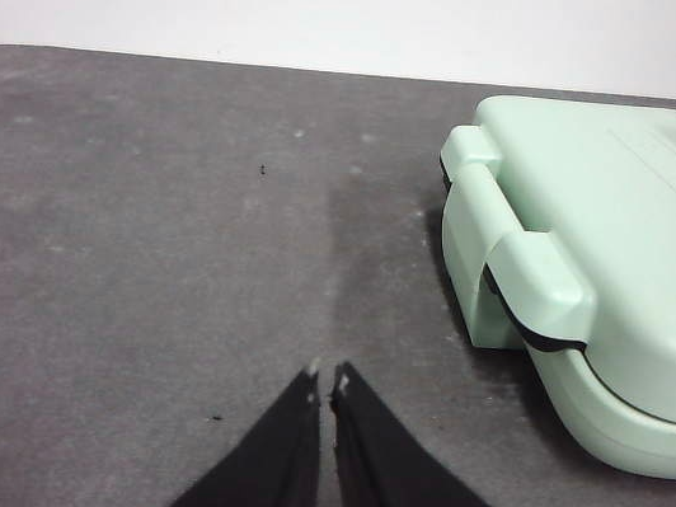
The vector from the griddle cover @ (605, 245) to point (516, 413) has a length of 90 mm.
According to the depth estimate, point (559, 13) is 674 mm from the camera.
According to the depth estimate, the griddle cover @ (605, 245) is 239 mm from the camera.
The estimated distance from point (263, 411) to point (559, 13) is 615 mm.
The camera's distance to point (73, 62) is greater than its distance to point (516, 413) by 356 mm.
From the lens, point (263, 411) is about 262 mm away.
